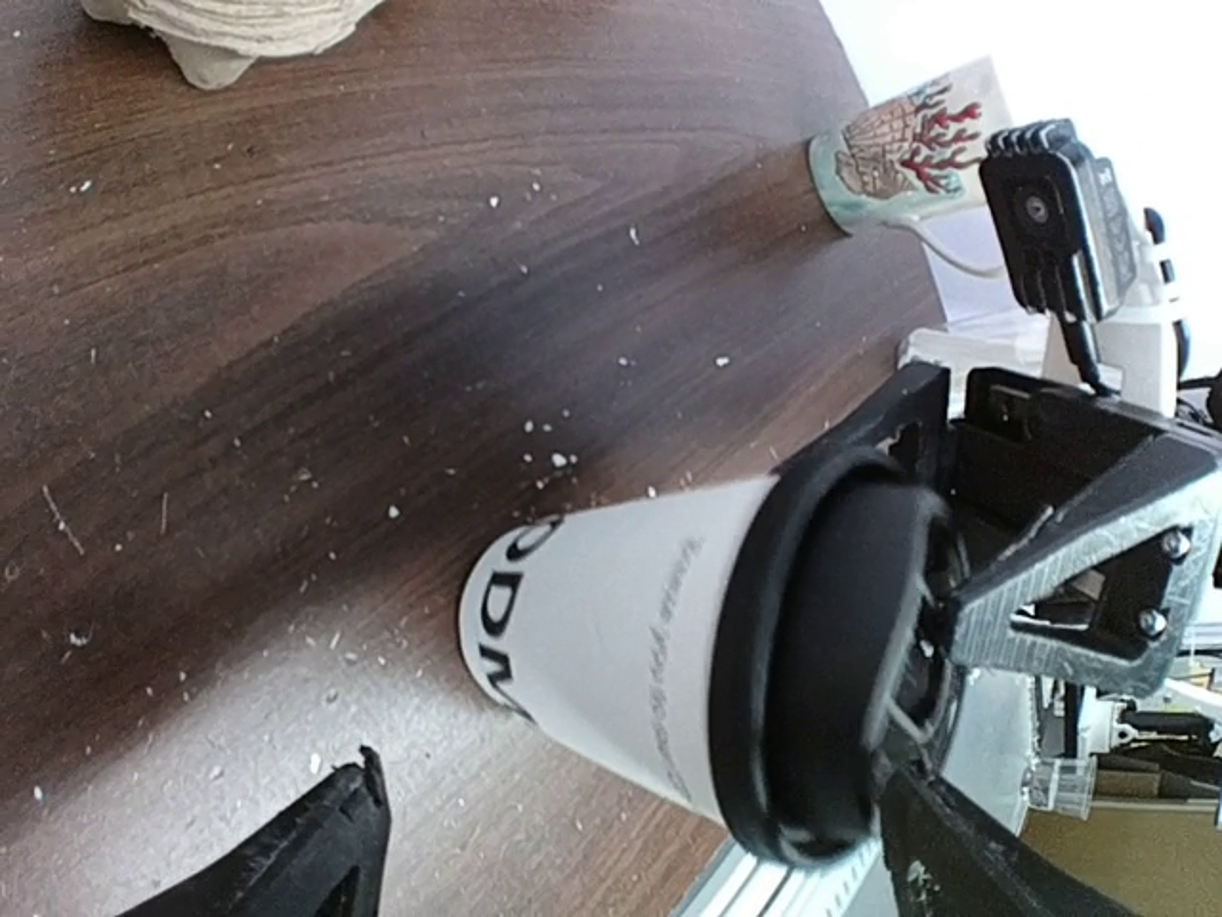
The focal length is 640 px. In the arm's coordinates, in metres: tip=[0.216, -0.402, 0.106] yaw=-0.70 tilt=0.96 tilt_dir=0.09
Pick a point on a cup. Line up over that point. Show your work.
Cup: at (611, 640)
Going straight down, the gripper lands at: (392, 712)
Offset right in the image ≈ 0.018 m
Offset up in the image ≈ 0.025 m
Image right, in the arm's axes = (cos(yaw), sin(yaw)) = (cos(-0.70), sin(-0.70)) = (0.765, -0.644)
Image up, in the arm's axes = (-sin(yaw), cos(yaw)) = (0.644, 0.765)
Move = offset right · image right + offset up · image up = 0.018 · (0.765, -0.644) + 0.025 · (0.644, 0.765) = (0.030, 0.008) m
New position = tip + move = (0.216, -0.402) + (0.030, 0.008) = (0.246, -0.394) m
Length of the move = √(0.030² + 0.008²) = 0.031 m
Lined up before moving (within 0.02 m)? 0.031 ≥ 0.02, so no
